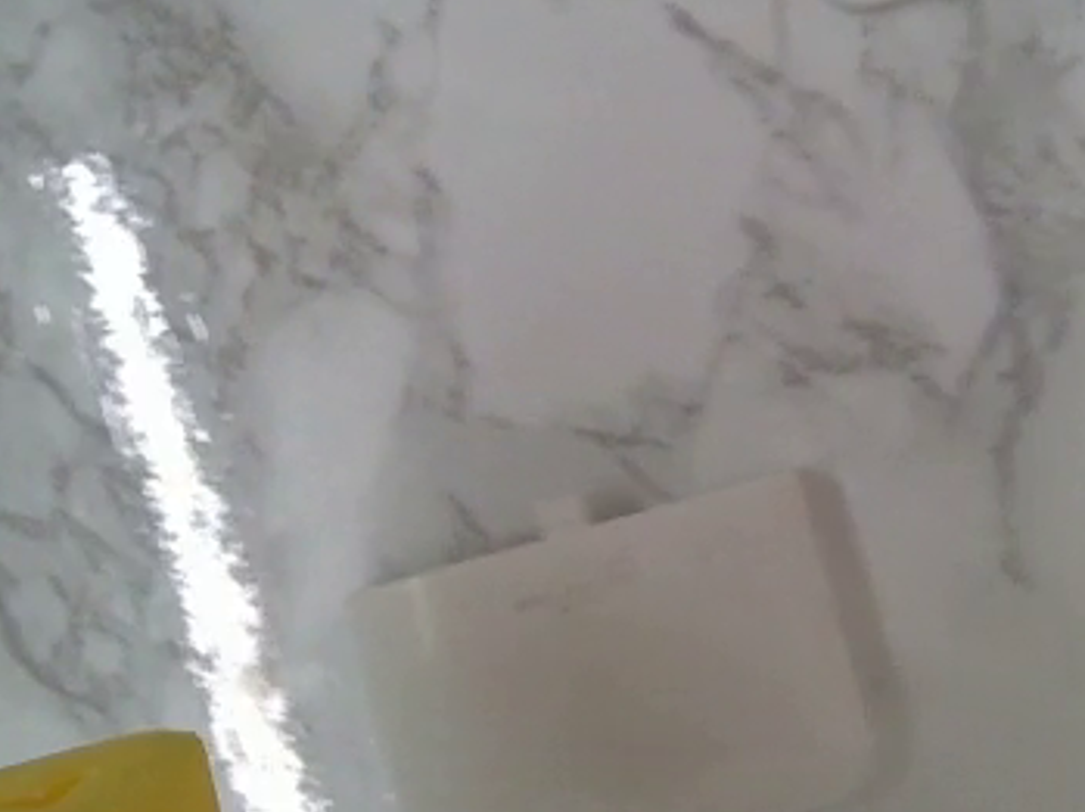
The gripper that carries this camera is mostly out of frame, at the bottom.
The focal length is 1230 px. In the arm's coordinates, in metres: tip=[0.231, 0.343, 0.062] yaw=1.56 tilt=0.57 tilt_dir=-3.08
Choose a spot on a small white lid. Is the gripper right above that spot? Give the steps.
Small white lid: at (623, 661)
Where the gripper would land: (699, 698)
Gap right in the image ≈ -0.009 m
Gap up in the image ≈ 0.004 m
Image right, in the arm's axes = (cos(yaw), sin(yaw)) = (cos(1.56), sin(1.56)) = (0.011, 1.000)
Image up, in the arm's axes = (-sin(yaw), cos(yaw)) = (-1.000, 0.011)
Move = gap right × image right + gap up × image up = -0.009 × (0.011, 1.000) + 0.004 × (-1.000, 0.011) = (-0.004, -0.009) m
Goal = tip + move = (0.231, 0.343) + (-0.004, -0.009) = (0.227, 0.334) m
Distance to move = √((-0.004)² + (-0.009)²) = 0.010 m
Lined up (within 0.02 m)? 0.010 < 0.02, so yes
